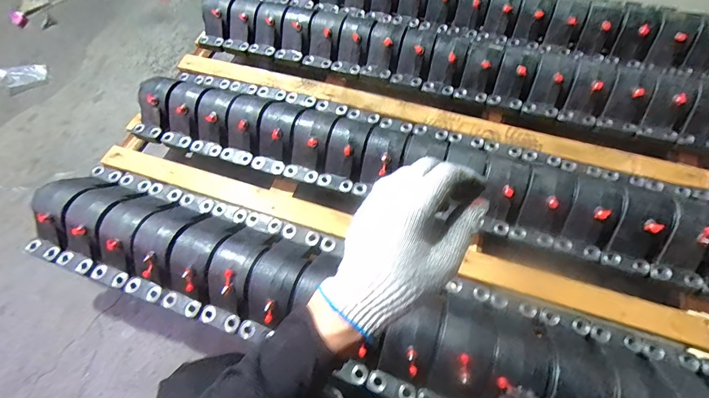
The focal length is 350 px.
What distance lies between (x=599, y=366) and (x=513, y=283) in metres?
0.189

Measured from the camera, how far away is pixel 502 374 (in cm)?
53.4

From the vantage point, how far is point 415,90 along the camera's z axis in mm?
909

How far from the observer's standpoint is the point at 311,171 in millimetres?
801

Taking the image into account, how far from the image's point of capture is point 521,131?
0.871m

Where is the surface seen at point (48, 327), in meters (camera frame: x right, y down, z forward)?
(-0.767, 0.324, 0.879)

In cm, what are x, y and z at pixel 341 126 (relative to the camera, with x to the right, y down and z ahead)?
(-2.8, -16.0, 77.1)

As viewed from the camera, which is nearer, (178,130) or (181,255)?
(181,255)

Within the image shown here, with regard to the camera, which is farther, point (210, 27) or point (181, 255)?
point (210, 27)

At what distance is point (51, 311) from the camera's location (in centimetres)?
89.6

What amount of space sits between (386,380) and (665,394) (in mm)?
417

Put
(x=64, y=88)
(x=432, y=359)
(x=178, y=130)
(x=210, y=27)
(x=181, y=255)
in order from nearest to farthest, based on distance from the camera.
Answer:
(x=432, y=359), (x=181, y=255), (x=178, y=130), (x=210, y=27), (x=64, y=88)

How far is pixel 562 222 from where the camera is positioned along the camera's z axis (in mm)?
684

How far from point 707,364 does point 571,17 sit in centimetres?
80.5

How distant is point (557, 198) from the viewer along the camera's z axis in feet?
2.211

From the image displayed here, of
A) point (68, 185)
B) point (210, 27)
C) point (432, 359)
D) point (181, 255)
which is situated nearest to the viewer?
point (432, 359)

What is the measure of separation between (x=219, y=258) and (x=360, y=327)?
0.480 meters

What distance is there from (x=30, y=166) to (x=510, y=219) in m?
1.518

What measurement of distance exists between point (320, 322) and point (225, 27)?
3.292ft

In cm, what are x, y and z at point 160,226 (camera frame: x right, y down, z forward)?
(-39.4, 5.7, 71.0)

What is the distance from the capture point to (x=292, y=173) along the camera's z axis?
2.704 ft

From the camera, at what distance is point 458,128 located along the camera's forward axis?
870 millimetres

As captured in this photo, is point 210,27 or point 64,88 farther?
point 64,88
